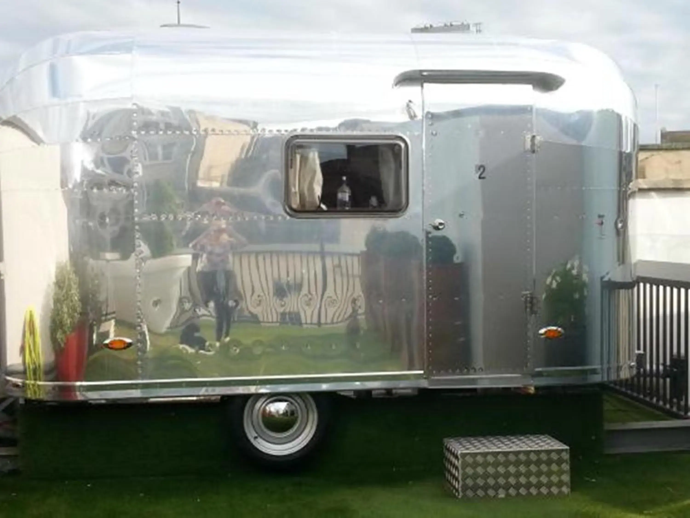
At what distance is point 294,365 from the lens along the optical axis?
557 centimetres

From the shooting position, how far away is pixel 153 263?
545 centimetres

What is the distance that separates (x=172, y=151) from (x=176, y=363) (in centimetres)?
130

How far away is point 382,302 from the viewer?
5.62 m

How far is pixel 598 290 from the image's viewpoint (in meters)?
5.89

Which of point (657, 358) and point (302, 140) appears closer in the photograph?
point (302, 140)

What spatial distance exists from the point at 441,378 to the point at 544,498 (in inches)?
38.6

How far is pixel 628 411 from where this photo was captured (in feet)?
25.0

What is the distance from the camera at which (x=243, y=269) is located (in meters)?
5.54

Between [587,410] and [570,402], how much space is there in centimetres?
14

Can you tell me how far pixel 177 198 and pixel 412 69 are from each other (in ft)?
5.56

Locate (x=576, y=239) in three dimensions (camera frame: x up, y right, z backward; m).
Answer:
(0.13, 1.51, -5.83)

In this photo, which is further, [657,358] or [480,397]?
[657,358]

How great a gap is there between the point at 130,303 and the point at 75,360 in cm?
48

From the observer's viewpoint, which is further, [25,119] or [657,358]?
[657,358]

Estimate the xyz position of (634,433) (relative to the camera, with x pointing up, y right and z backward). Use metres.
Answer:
(-1.29, 2.13, -6.57)

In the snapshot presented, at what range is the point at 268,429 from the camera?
596cm

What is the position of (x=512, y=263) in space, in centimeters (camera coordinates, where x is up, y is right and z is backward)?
(-3, 108, -575)

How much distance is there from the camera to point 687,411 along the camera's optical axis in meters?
7.12

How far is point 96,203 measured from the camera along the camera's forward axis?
541 cm

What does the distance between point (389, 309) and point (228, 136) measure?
1473mm
